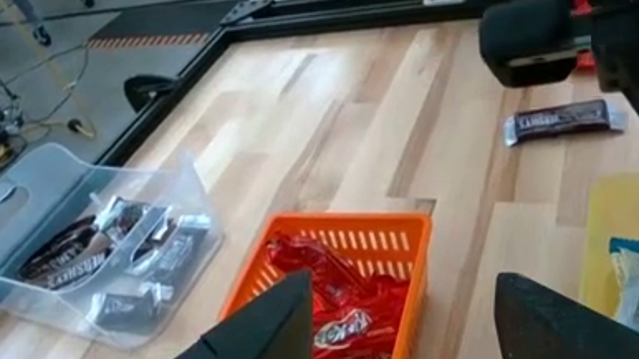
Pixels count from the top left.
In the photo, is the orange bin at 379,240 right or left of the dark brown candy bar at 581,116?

Left.

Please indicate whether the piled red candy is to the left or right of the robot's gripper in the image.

Left.

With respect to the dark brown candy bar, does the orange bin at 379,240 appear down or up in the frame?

Down.

